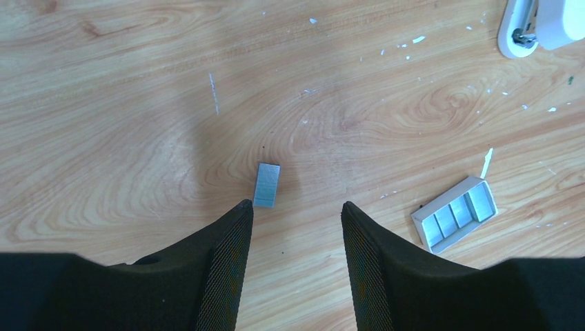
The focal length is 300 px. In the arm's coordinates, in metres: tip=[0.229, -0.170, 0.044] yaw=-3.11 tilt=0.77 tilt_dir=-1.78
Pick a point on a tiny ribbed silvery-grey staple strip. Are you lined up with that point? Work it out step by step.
Tiny ribbed silvery-grey staple strip: at (269, 170)
Where the gripper would land if lowered vertically: (283, 190)
Offset right in the picture ≈ -0.010 m
Offset up in the picture ≈ 0.013 m
Picture right, in the arm's axes = (cos(yaw), sin(yaw)) = (cos(-3.11), sin(-3.11)) = (-1.000, -0.032)
Picture up, in the arm's axes = (-sin(yaw), cos(yaw)) = (0.032, -1.000)
Move = offset right × picture right + offset up × picture up = -0.010 × (-1.000, -0.032) + 0.013 × (0.032, -1.000) = (0.010, -0.013) m
Target = tip + move = (0.229, -0.170) + (0.010, -0.013) = (0.239, -0.183) m
Distance to move = √(0.010² + (-0.013)²) = 0.016 m
Lined up (within 0.02 m)? 0.016 < 0.02, so yes
